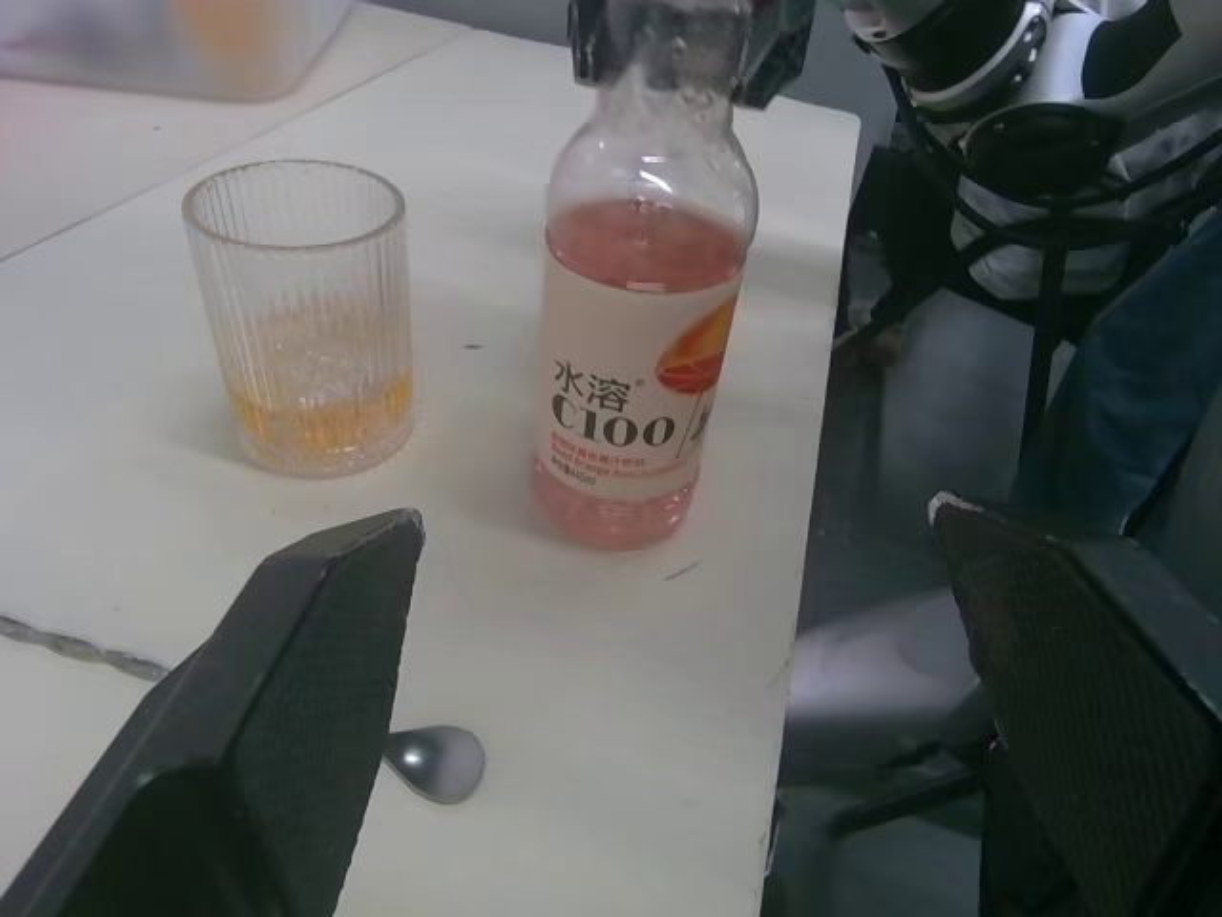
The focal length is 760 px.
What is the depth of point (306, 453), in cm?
26.5
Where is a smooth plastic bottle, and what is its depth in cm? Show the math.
Location: (652, 195)
Endpoints: (548, 268), (739, 278)
Span in pixels = √((739 − 548)² + (278 − 268)²) = 191 px
Actual span ≈ 5.3 cm
Distance from the camera = focal length × actual span / span in pixels = 760 × 5.3 / 191 = 21.1 cm
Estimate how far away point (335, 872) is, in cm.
7.2
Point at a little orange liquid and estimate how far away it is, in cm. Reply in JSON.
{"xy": [638, 247], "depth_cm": 19.6}
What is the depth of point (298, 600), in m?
0.068
